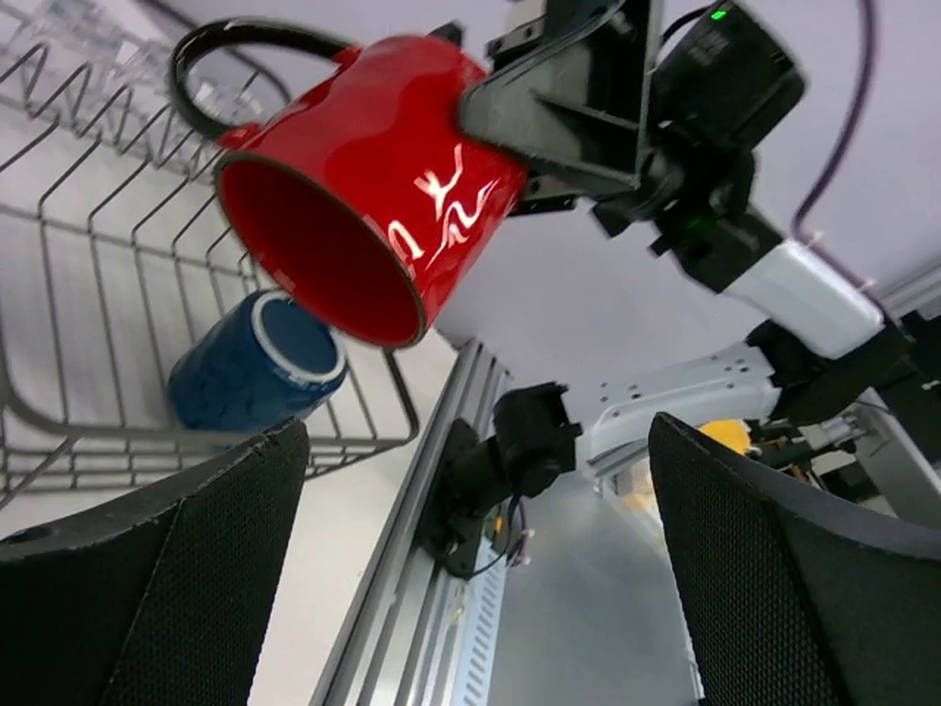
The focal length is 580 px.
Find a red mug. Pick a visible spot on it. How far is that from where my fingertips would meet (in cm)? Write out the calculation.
Where the fingertips would meet: at (472, 428), depth ≈ 14.9 cm
Red mug: at (368, 191), depth ≈ 16.1 cm
Ahead = object depth − fingertip depth = 16.1 − 14.9 = 1.2 cm
Right of the fingertips ≈ -2.9 cm
Down from the fingertips ≈ -6.4 cm
Total distance = √(ahead² + right² + down²) = √(1.2² + (-2.9)² + (-6.4)²) = 7.1 cm
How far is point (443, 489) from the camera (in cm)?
57.2
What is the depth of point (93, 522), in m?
0.08
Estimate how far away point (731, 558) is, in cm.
9.8
